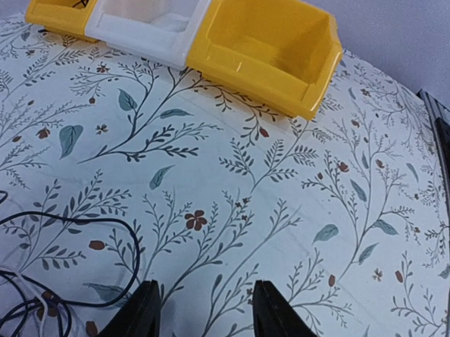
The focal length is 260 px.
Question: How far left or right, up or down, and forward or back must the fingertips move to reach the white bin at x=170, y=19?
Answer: 5.2 centimetres to the left; 12.9 centimetres up; 32.2 centimetres forward.

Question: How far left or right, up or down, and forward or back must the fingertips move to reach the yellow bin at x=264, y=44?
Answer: 8.0 centimetres to the right; 9.3 centimetres up; 30.4 centimetres forward.

